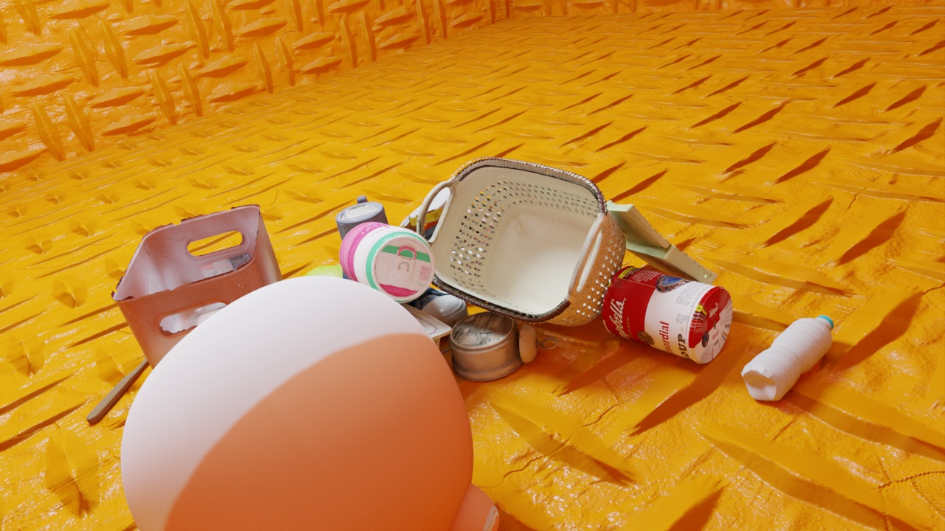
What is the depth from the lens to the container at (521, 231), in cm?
83.6
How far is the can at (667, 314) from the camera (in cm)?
77.2
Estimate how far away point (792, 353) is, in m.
0.680
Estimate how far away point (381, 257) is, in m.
0.791
